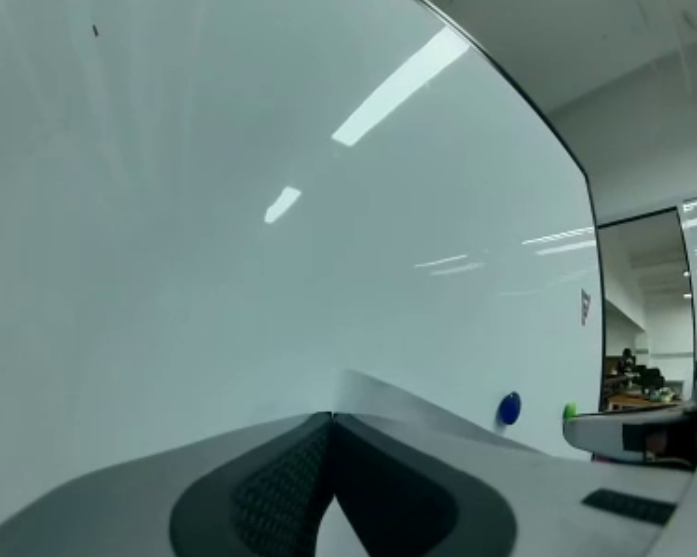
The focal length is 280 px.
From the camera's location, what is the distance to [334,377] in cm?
13.9

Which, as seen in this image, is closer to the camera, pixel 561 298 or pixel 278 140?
pixel 278 140

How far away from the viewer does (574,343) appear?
33.7 cm

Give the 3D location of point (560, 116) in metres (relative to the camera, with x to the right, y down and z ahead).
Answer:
(2.075, -1.575, 2.172)

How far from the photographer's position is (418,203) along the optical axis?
188 millimetres

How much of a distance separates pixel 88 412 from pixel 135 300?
0.05m

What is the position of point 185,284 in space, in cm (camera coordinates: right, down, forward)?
(-6.8, 0.2, 10.8)

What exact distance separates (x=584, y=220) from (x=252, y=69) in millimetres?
589

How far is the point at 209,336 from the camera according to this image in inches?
4.34

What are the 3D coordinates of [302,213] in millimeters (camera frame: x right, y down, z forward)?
(-23, -34, 141)

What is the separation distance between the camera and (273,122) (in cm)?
13.8

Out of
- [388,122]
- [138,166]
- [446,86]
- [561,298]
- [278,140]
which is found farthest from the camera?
[561,298]

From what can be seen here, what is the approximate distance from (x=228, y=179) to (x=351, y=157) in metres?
0.07

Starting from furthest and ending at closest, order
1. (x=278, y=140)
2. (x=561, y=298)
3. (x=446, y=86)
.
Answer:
(x=561, y=298) → (x=446, y=86) → (x=278, y=140)

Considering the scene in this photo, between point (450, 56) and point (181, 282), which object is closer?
point (181, 282)

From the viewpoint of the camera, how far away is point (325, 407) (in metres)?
0.13

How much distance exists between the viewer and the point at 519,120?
13.02 inches

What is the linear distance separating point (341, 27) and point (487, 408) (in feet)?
1.06

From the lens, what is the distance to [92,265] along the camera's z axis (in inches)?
3.46

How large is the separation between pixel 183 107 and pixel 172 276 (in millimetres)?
85

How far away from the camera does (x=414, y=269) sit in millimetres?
177

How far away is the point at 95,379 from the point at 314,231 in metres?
0.12

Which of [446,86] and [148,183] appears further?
[446,86]
